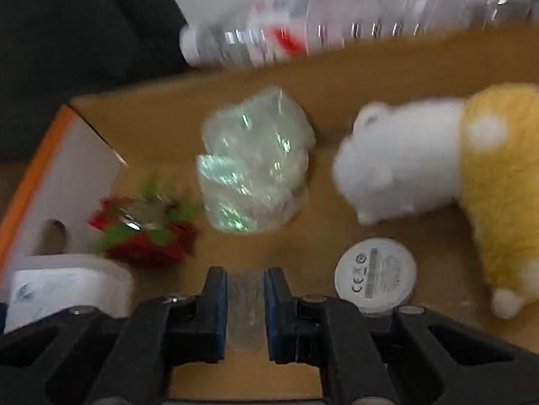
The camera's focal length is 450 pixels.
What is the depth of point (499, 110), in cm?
17.8
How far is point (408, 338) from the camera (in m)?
0.077
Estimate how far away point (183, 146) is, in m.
0.307
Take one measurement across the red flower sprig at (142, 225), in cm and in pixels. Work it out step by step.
True size: about 6.4 cm
Opposite edges: (102, 202), (190, 252)
Size in pixels = sqrt((190 - 102)^2 + (252 - 202)^2) = 101 px
